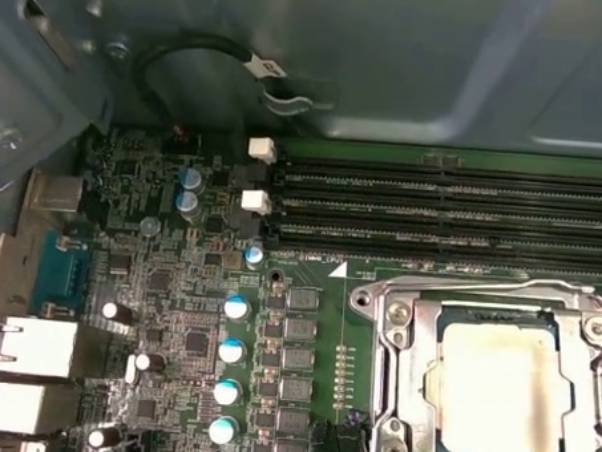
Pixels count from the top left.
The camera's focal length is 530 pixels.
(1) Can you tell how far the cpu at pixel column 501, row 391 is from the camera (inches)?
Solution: Measured from the camera, the cpu at pixel column 501, row 391 is 6.9 inches away.
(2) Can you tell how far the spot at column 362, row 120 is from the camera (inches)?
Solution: Measured from the camera, the spot at column 362, row 120 is 8.1 inches away.
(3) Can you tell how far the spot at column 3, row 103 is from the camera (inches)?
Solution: Measured from the camera, the spot at column 3, row 103 is 5.2 inches away.
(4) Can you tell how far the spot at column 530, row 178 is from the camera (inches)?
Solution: Measured from the camera, the spot at column 530, row 178 is 8.0 inches away.
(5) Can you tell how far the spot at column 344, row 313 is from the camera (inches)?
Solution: Measured from the camera, the spot at column 344, row 313 is 7.6 inches away.
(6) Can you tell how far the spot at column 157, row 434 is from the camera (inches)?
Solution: Measured from the camera, the spot at column 157, row 434 is 7.1 inches away.
